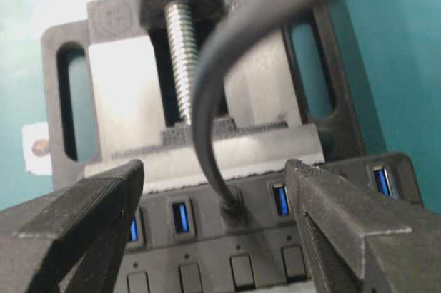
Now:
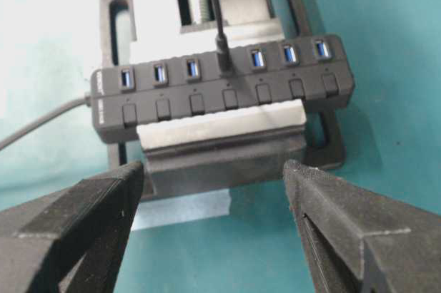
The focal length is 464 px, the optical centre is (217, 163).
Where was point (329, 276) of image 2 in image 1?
on the gripper
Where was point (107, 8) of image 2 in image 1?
[54, 59]
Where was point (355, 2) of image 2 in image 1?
[414, 47]
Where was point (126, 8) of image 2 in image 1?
[84, 56]
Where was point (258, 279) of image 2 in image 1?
out of view
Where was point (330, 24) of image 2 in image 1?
[378, 84]
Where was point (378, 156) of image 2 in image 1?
out of view
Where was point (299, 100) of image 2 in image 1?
hidden
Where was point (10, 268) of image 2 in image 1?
on the gripper
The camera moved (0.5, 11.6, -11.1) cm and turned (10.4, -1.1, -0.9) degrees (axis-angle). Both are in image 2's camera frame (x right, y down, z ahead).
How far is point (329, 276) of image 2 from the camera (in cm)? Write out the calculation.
In image 1: it moves with the camera, so can't triangulate
Depth ≈ 12.1 cm
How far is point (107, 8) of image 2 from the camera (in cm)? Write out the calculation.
In image 1: (54, 59)
Lens distortion: small
Without the rotation = (54, 59) rotated by (-10.4, 1.1, 0.9) degrees = (69, 143)
Disparity in y = 143 - 8 = 135 px
Pixels from centre = 143 - 163 = -20 px
Depth = (focal length · move down - pixels from centre · move ahead) / disparity = (464 · 11.6 - (-20) · (-11.1)) / 135 = (5382.4 - 222) / 135 = 5160.4 / 135 = 38.2 cm
